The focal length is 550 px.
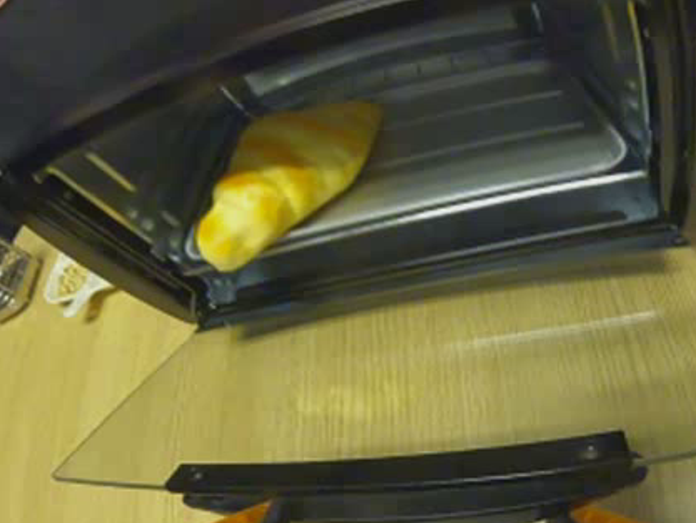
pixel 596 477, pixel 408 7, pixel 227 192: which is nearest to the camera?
pixel 596 477

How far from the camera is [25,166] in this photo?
0.22m

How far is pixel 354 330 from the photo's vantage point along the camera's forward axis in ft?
1.05

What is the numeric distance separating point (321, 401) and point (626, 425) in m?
0.16

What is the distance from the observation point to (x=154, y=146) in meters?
0.30

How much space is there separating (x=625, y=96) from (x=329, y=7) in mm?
129

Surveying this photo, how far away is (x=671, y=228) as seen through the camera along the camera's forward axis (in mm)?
223

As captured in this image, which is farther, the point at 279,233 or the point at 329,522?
the point at 279,233

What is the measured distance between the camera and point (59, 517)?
327 mm

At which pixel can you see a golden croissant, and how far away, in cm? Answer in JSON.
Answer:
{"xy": [284, 179], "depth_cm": 26.2}

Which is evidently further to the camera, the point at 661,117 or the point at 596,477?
the point at 661,117

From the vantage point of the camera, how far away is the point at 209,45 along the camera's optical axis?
0.18 metres

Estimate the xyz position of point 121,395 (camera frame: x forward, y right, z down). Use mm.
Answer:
(372, -172, 108)

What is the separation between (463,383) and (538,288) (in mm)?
74

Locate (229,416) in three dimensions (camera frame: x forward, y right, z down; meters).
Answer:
(0.313, -0.074, 0.105)

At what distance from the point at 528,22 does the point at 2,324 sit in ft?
2.03

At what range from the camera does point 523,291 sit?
0.29 m

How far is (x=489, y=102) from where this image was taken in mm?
294
